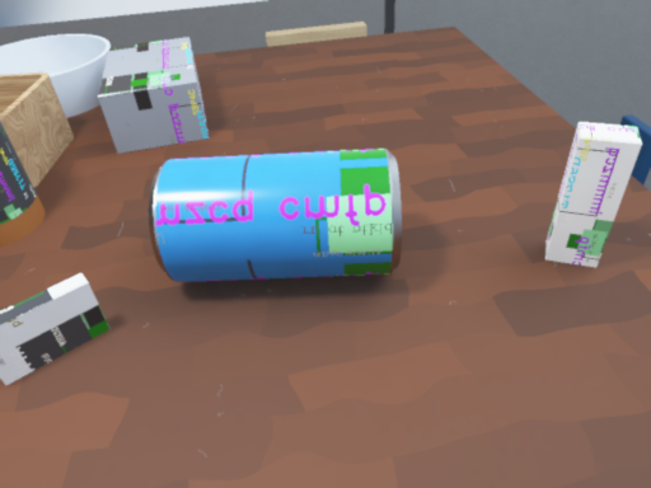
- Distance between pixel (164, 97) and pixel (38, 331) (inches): 8.6
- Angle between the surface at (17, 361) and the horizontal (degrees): 90
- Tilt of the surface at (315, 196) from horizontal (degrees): 39
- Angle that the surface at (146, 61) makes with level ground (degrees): 0
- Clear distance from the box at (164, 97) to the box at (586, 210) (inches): 10.7
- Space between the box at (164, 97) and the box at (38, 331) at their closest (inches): 7.4
